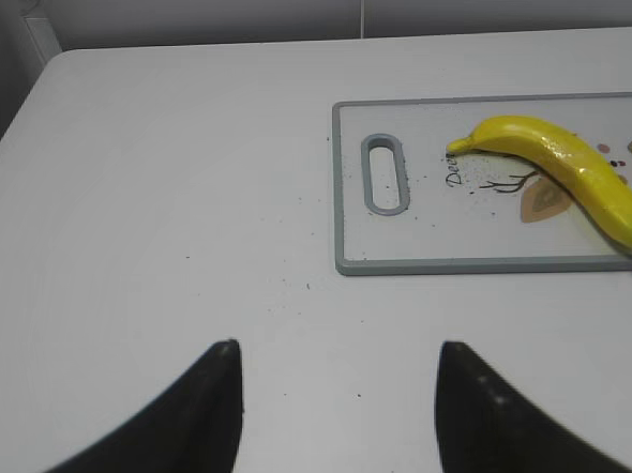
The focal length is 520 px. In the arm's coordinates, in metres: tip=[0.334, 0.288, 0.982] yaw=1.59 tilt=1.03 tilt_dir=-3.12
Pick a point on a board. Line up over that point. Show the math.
Board: pixel (466, 262)
Where the gripper would land: below the picture
Error right in the picture ~ 0.108 m
Error up in the picture ~ 0.201 m
Picture right, in the arm's axes = (cos(yaw), sin(yaw)) = (cos(1.59), sin(1.59)) = (-0.019, 1.000)
Picture up, in the arm's axes = (-sin(yaw), cos(yaw)) = (-1.000, -0.019)
Move = error right * picture right + error up * picture up = 0.108 * (-0.019, 1.000) + 0.201 * (-1.000, -0.019) = (-0.203, 0.104) m
Target = tip + move = (0.334, 0.288) + (-0.203, 0.104) = (0.131, 0.392) m
Distance to move = sqrt((-0.203)**2 + 0.104**2) = 0.228 m
Lined up to begin with (within 0.02 m)? 0.228 >= 0.02, so no
